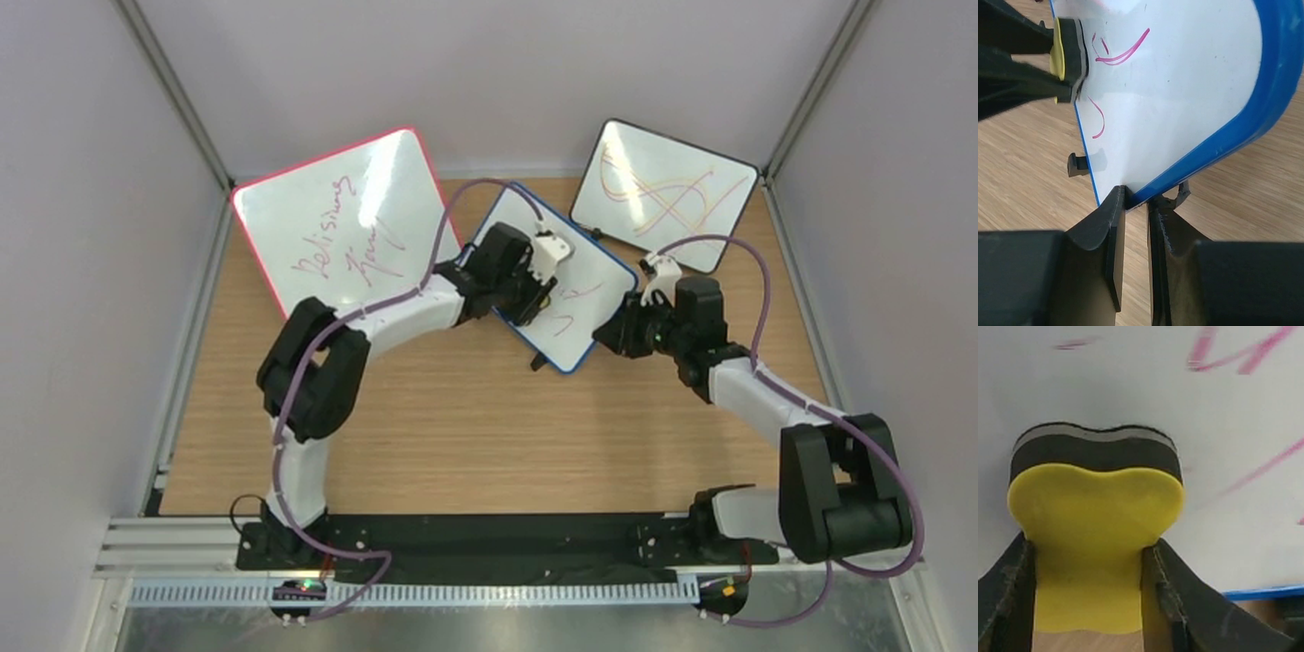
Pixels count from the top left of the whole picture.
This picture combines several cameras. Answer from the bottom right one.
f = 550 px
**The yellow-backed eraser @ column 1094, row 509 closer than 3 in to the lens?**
no

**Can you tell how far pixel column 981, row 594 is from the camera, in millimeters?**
Somewhere near 99 mm.

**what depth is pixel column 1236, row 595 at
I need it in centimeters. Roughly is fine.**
Pixel column 1236, row 595 sits about 19 cm away.

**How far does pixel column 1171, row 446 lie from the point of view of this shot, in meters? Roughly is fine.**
Maybe 0.13 m.

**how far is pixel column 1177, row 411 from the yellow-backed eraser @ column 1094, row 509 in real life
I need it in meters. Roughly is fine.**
Best guess: 0.03 m.

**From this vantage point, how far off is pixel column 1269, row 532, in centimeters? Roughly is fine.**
17 cm or so.

